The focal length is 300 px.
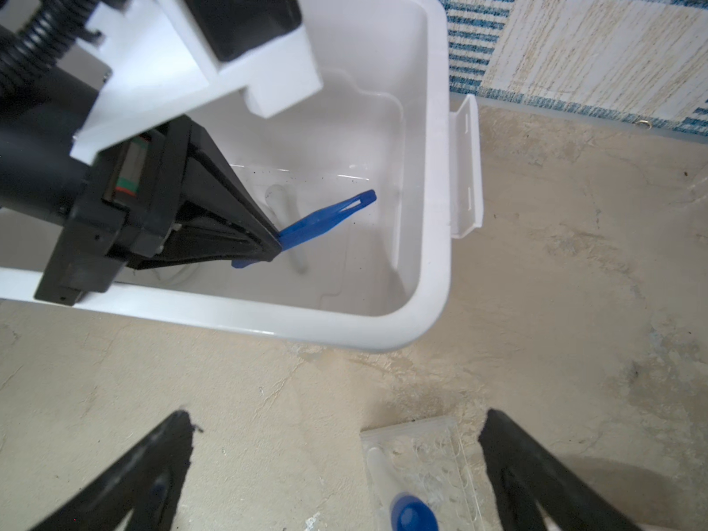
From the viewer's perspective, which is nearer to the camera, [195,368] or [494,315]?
[195,368]

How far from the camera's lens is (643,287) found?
31.7 centimetres

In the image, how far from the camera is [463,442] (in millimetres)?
263

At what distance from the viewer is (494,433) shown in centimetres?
9.2

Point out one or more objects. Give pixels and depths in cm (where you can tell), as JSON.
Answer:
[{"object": "blue cap", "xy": [412, 513], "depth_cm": 10.9}, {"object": "clear plastic rack", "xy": [419, 460]}, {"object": "white bin", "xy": [331, 332], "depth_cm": 12.2}]

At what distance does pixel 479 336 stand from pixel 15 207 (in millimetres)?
323

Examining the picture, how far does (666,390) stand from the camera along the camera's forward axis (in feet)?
0.926

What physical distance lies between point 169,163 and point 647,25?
491mm

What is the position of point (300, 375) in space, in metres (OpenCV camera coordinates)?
(-0.051, 0.096, 0.279)

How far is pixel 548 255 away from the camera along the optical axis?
327 millimetres

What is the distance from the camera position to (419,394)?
276 mm

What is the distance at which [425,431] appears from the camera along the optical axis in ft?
0.867

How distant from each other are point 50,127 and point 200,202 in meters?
0.054

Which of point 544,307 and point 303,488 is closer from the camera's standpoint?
point 303,488

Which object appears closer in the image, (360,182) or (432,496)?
(432,496)

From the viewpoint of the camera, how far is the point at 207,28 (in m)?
0.080

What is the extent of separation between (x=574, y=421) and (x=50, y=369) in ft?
1.591

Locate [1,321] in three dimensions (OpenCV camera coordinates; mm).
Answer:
(-365, 55, 290)
